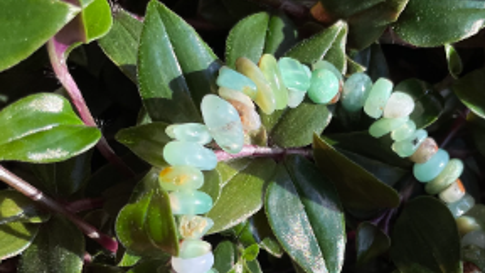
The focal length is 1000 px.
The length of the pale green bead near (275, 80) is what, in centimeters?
1.1 centimeters
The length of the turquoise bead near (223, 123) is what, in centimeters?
1.2 centimeters
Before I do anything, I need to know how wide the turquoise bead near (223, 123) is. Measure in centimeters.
0.6 centimeters
